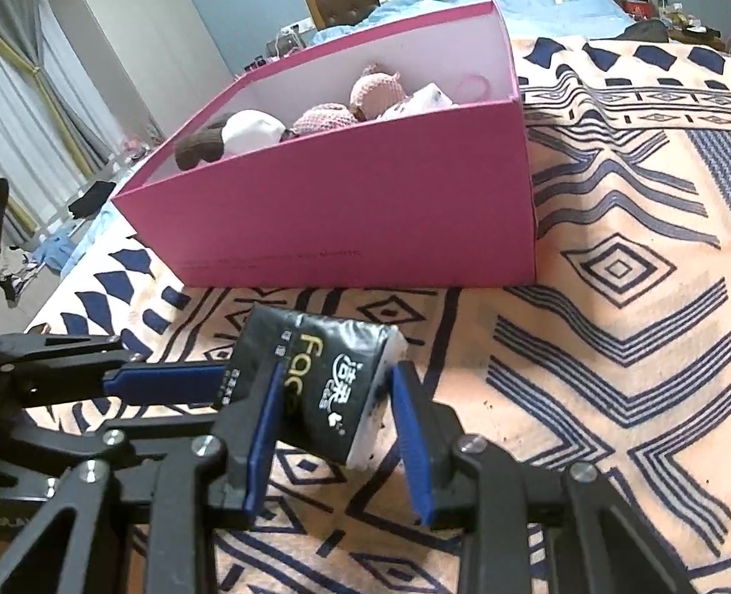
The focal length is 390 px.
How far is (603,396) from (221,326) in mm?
244

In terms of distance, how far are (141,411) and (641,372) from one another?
0.298 m

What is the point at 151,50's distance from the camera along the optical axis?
1872 millimetres

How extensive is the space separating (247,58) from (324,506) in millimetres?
2988

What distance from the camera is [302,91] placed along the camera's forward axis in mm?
381

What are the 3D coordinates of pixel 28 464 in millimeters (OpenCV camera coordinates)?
(-97, 52, 72)

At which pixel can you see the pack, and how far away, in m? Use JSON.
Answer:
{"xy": [325, 385], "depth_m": 0.121}

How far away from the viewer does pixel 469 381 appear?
0.178m

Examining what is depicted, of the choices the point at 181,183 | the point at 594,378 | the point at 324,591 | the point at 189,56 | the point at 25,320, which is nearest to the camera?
the point at 324,591

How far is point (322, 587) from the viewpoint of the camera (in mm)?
131

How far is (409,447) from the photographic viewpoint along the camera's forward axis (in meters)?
0.094

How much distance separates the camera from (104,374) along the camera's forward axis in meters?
0.130

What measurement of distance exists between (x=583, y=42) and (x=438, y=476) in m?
0.518

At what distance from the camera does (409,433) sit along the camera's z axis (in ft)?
0.310

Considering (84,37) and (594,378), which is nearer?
(594,378)

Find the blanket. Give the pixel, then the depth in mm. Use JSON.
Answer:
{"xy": [631, 322], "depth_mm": 159}

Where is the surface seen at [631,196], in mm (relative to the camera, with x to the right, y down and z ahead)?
(174, -61, 198)

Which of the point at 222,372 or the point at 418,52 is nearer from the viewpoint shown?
the point at 222,372

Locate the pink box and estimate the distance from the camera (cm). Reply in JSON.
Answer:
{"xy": [350, 210], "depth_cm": 19.0}

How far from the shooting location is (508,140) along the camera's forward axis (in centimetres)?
13.5
